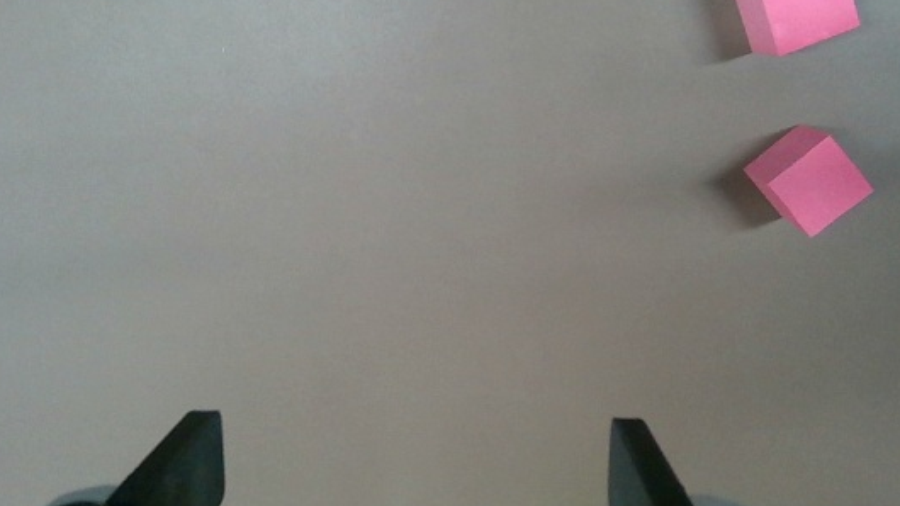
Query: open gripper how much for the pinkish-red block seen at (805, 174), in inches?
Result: 2.6
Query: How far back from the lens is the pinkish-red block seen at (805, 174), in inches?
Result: 20.3
